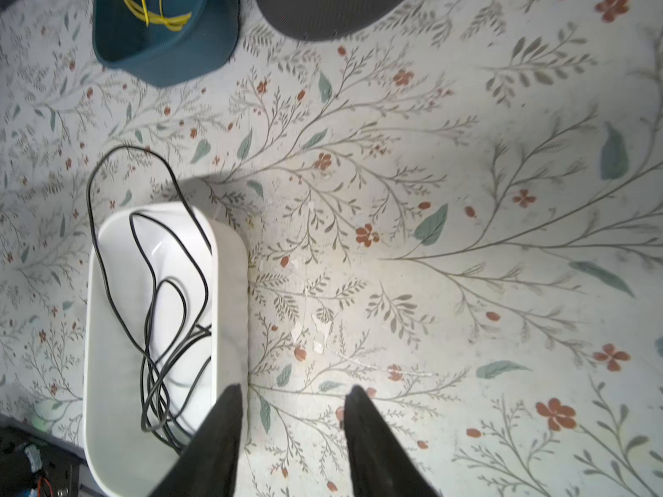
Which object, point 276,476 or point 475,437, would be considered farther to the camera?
point 276,476

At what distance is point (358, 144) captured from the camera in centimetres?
24.8

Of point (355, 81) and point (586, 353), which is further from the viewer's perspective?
point (355, 81)

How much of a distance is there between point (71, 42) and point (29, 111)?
5.66 inches

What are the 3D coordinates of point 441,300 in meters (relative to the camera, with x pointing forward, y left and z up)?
(0.224, -0.081, -0.036)

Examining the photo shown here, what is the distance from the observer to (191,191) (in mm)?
300

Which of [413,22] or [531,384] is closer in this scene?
[531,384]

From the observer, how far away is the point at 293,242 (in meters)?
0.261

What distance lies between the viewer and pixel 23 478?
1.059 ft

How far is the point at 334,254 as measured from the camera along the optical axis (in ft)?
0.818

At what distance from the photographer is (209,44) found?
0.258 m

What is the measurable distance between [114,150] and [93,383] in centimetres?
27.1

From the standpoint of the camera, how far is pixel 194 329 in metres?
0.290

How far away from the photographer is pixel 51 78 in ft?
1.305

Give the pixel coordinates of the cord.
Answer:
(160, 357)

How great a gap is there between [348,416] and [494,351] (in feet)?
0.531

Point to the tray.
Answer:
(229, 301)

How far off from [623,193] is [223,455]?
0.257 m

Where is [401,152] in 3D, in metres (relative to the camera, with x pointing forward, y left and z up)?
(0.237, -0.056, 0.074)
